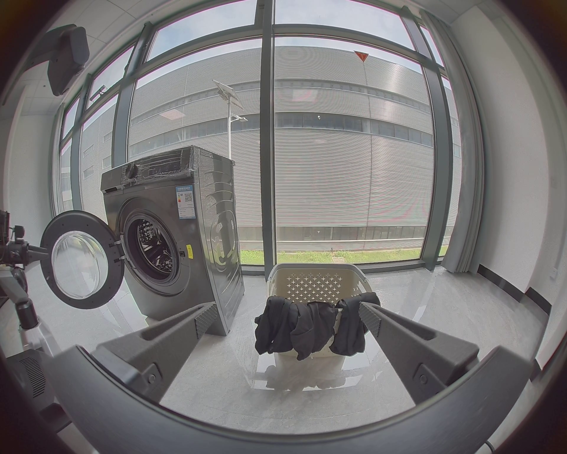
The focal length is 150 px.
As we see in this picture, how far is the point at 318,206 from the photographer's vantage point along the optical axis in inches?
43.94

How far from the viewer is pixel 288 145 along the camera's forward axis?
1008 mm

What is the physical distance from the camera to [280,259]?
124.7 cm

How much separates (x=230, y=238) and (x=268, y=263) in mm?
420

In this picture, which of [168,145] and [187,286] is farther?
[168,145]

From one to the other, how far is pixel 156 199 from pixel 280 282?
620 millimetres

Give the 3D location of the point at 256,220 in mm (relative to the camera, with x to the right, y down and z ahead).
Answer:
(-198, -40, 1123)

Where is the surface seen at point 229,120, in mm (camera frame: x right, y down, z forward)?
(-377, -738, 906)

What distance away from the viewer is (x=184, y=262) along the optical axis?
0.522 meters

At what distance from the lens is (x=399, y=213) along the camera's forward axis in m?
1.114

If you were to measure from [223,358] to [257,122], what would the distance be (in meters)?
1.378

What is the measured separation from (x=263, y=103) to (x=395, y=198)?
1212mm

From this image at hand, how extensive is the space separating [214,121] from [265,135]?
0.476 meters

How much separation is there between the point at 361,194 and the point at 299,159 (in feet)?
1.767

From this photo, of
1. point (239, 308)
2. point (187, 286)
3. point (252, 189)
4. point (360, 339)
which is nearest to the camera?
point (360, 339)

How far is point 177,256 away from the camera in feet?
1.710

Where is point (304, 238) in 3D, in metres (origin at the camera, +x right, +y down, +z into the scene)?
(0.165, 0.097, 1.199)

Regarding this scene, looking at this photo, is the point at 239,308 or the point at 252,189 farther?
the point at 252,189

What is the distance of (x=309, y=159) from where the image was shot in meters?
1.026

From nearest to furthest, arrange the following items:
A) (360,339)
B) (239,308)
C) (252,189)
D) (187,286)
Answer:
(360,339), (187,286), (239,308), (252,189)

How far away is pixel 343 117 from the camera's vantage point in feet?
3.051

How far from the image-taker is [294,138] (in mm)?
992
